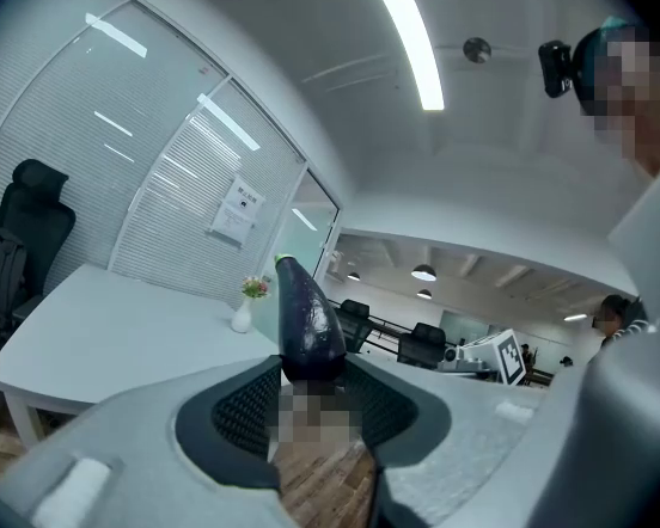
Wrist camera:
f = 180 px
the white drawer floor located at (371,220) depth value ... Can't see any white drawer floor
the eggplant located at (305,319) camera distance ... 0.1 m
